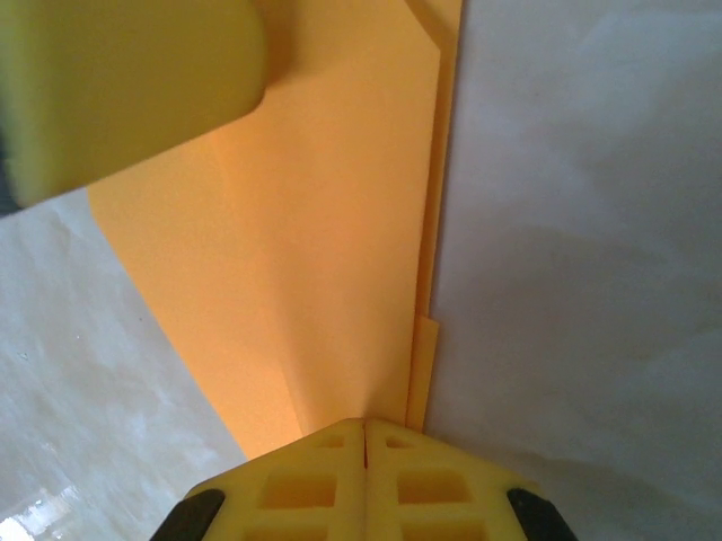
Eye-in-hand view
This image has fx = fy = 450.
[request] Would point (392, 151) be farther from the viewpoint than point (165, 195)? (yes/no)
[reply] No.
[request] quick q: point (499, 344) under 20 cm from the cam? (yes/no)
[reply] Yes.
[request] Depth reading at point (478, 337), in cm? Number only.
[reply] 7.5
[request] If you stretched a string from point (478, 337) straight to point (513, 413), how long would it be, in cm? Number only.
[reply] 1.5
